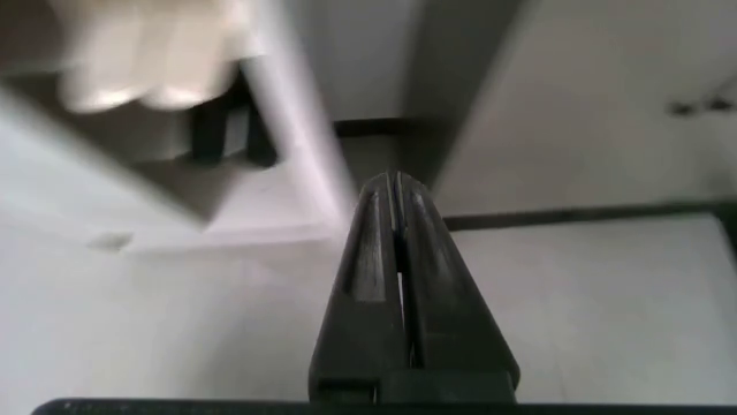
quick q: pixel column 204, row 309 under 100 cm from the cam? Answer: yes
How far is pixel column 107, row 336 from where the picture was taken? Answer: approximately 84.6 cm
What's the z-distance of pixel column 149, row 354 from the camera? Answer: approximately 83.5 cm
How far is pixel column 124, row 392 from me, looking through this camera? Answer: approximately 80.3 cm
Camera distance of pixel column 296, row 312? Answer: approximately 87.1 cm
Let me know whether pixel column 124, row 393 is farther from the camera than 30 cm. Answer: yes
